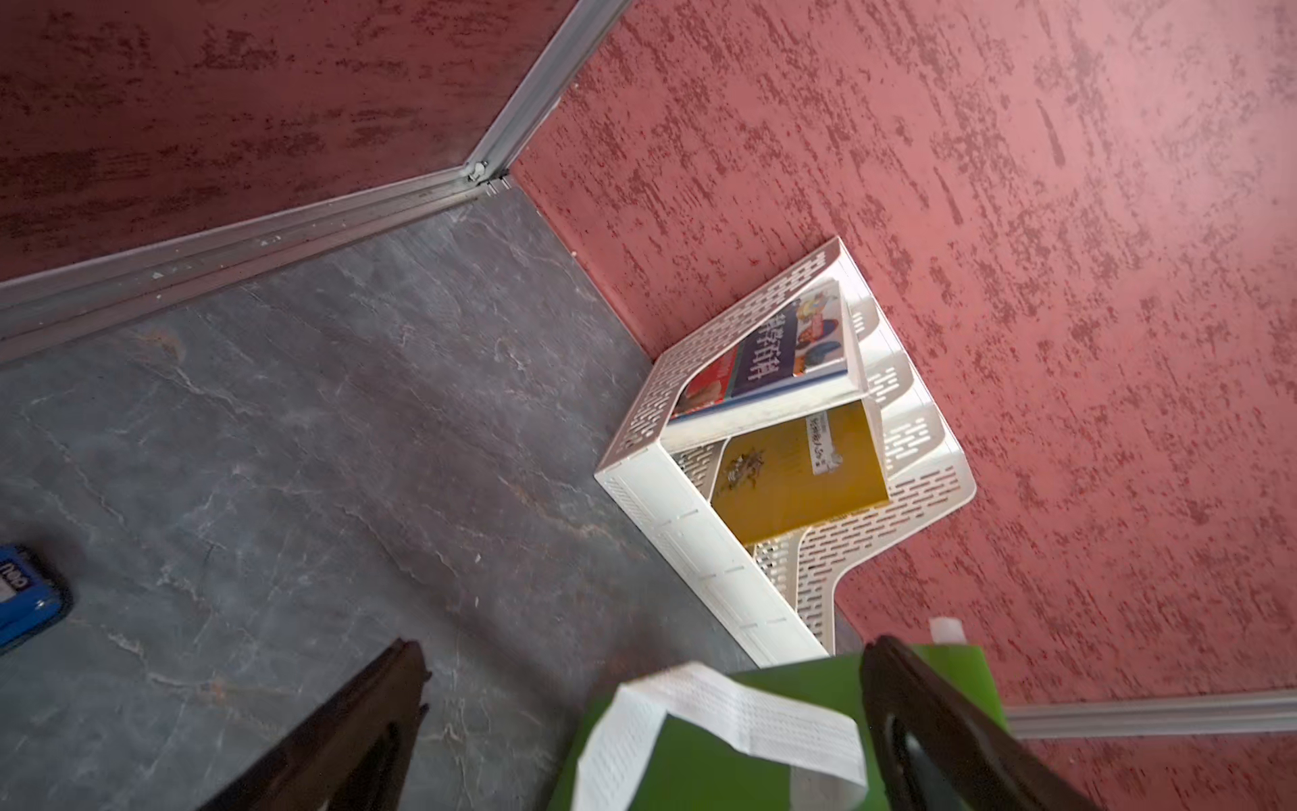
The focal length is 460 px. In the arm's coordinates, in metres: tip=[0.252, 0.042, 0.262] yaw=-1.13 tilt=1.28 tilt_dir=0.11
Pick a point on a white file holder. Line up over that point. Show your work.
White file holder: pixel (702, 533)
Going straight down, the gripper lands at: (281, 732)
Error right in the picture ≈ 0.285 m
Error up in the picture ≈ 0.168 m
Picture right, in the arm's axes = (cos(yaw), sin(yaw)) = (cos(-1.13), sin(-1.13)) = (0.427, -0.904)
Picture up, in the arm's axes = (-sin(yaw), cos(yaw)) = (0.904, 0.427)
Move = error right × picture right + error up × picture up = 0.285 × (0.427, -0.904) + 0.168 × (0.904, 0.427) = (0.274, -0.186) m
New position = tip + move = (0.252, 0.042) + (0.274, -0.186) = (0.526, -0.144) m
Length of the move = √(0.274² + (-0.186)²) = 0.331 m
Lined up already (within 0.02 m)? 0.331 ≥ 0.02, so no
